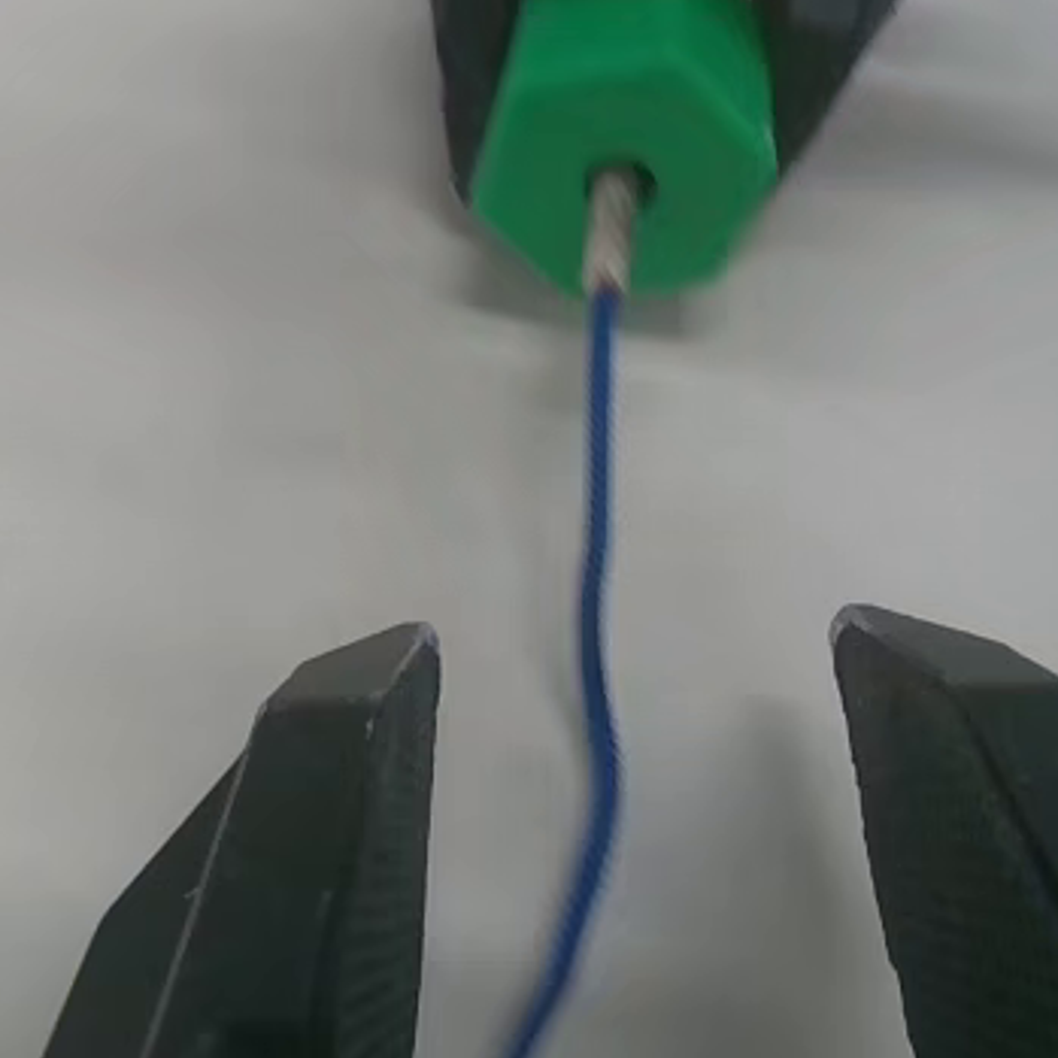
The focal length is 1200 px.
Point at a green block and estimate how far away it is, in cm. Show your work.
Position in the image: (638, 65)
Edge pixels: (505, 74), (773, 150)
Apparent size = sqrt((773 - 505)^2 + (150 - 74)^2) = 279 px
Physical size: about 2.9 cm
Depth = focal length * physical size / apparent size = 1200 * 2.9 / 279 = 12.5 cm
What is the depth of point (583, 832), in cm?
10.5
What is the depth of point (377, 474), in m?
0.13
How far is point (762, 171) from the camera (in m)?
0.12
